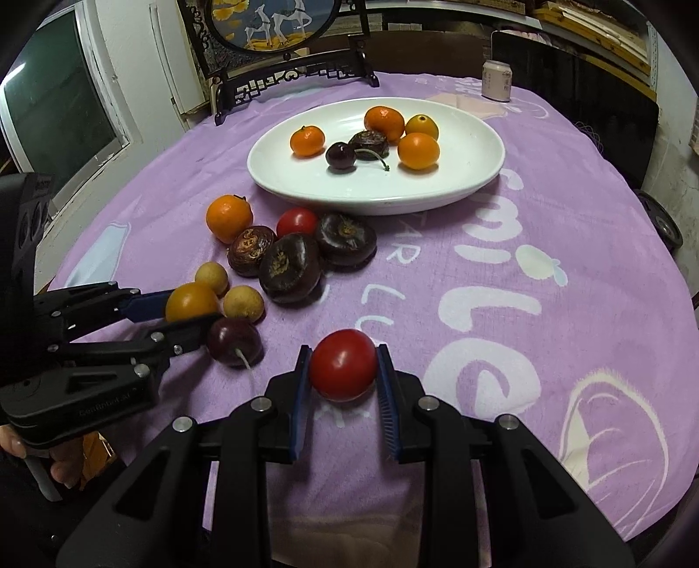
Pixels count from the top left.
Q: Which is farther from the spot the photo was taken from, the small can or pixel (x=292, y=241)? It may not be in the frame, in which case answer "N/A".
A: the small can
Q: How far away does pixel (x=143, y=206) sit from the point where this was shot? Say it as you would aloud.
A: twenty-nine centimetres
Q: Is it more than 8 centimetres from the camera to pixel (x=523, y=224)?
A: yes
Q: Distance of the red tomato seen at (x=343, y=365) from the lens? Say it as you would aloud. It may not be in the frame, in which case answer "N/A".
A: ten centimetres
